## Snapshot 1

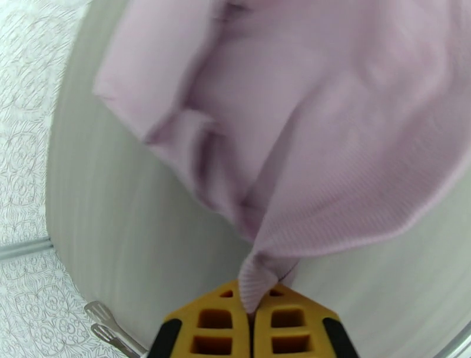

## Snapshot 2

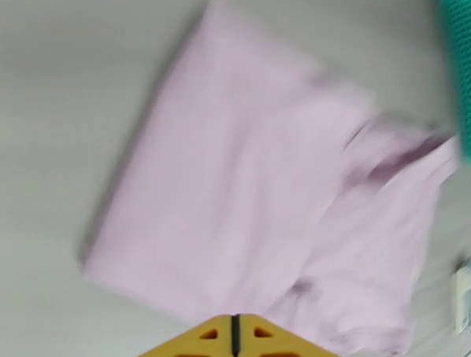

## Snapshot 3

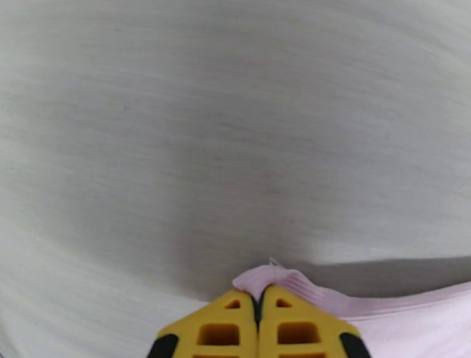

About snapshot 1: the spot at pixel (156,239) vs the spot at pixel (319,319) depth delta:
0.173 meters.
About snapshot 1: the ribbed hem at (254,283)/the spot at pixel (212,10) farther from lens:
The spot at pixel (212,10).
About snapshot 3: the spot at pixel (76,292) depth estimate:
0.099 meters.
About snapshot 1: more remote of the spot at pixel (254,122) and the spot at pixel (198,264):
The spot at pixel (198,264).
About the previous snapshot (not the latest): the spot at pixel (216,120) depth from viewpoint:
0.251 meters.
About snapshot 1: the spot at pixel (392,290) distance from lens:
0.139 meters.
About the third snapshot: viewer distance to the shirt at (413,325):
0.093 meters.
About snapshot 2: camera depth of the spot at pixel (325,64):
0.300 meters.
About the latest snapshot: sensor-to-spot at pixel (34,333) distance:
0.112 meters.
